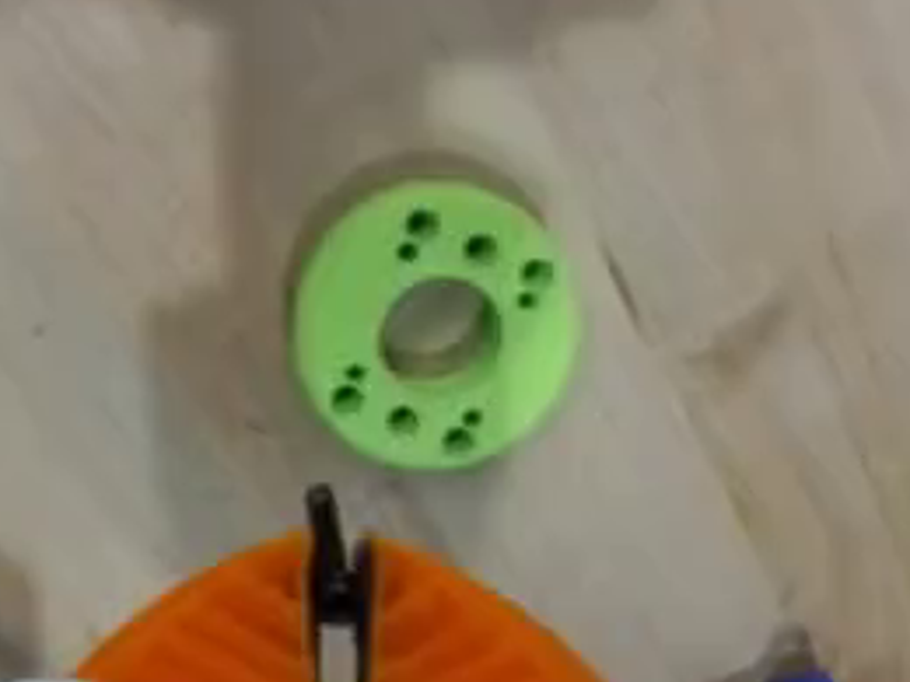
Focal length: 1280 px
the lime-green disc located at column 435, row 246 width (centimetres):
8.8
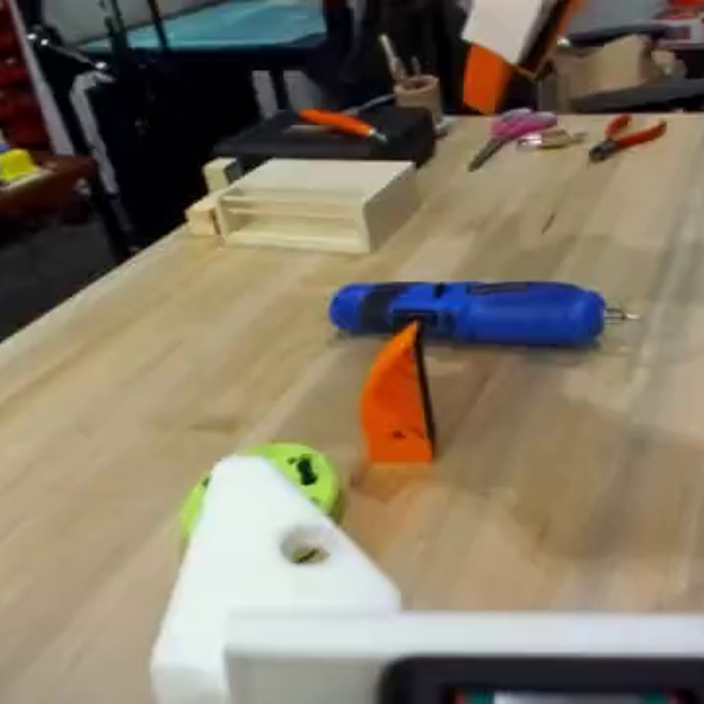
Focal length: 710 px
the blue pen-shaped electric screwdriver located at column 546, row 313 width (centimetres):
4.1
